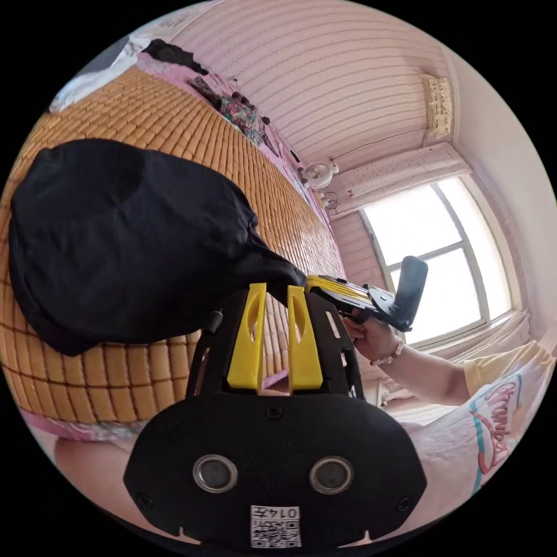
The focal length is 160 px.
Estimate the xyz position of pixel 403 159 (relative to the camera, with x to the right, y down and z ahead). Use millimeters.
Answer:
(1766, -1790, 1533)

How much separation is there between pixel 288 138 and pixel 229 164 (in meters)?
1.769

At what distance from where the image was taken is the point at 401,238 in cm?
178.9

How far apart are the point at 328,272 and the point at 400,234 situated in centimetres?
171.2

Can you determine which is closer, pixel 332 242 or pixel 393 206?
pixel 332 242

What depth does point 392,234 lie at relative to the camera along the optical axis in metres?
1.853

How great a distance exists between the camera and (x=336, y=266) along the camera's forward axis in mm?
1189

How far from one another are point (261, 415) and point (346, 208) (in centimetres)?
236.4

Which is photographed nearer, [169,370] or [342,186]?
[169,370]

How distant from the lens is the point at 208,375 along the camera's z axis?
60mm

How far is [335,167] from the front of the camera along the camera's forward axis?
3.597ft

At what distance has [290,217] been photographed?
25.08 inches

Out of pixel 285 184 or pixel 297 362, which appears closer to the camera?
pixel 297 362

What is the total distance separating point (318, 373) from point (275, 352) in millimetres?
261

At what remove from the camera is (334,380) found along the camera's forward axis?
2.39 inches

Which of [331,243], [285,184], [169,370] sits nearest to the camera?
[169,370]

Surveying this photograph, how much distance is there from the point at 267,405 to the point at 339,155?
8.468 ft

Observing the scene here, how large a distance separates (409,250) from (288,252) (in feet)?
6.849

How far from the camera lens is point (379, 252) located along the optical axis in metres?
1.854

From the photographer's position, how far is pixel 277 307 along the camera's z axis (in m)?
0.362

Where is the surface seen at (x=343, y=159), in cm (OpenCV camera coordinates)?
(85.9, -173.2, 179.0)

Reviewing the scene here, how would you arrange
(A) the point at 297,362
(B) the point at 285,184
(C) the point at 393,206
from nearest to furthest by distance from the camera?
(A) the point at 297,362 → (B) the point at 285,184 → (C) the point at 393,206

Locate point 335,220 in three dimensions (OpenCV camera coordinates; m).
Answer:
(0.753, -0.875, 2.109)
